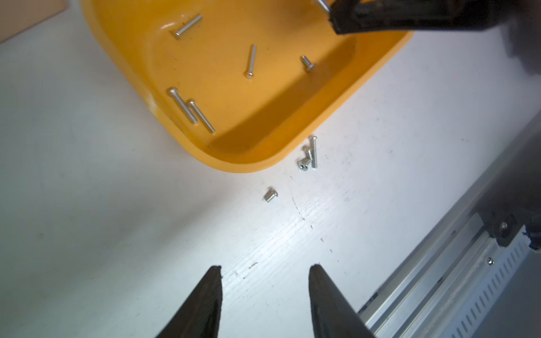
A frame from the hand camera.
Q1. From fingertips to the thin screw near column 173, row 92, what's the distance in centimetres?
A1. 15.8 centimeters.

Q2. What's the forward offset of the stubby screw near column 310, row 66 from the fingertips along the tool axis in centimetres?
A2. 16.6 centimeters.

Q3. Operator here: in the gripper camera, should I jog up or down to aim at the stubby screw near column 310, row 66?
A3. Up.

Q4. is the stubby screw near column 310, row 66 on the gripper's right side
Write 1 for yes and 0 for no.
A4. 1

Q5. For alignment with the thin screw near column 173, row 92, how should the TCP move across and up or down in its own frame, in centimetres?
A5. 8.4 centimeters left, then 6.7 centimeters up.

